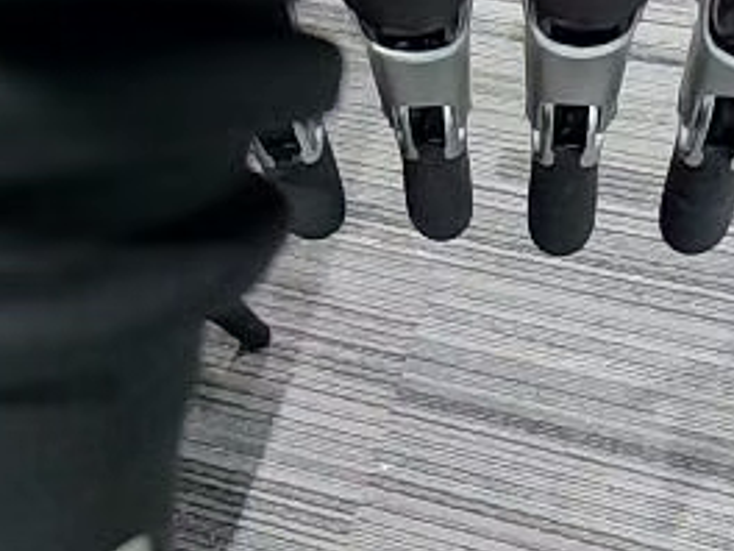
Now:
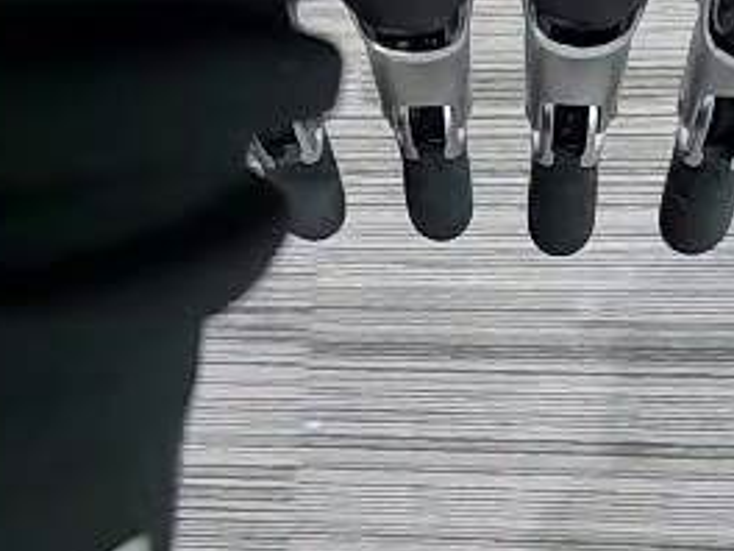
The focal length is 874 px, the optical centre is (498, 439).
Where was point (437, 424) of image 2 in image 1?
[500, 494]
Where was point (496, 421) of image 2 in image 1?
[556, 504]
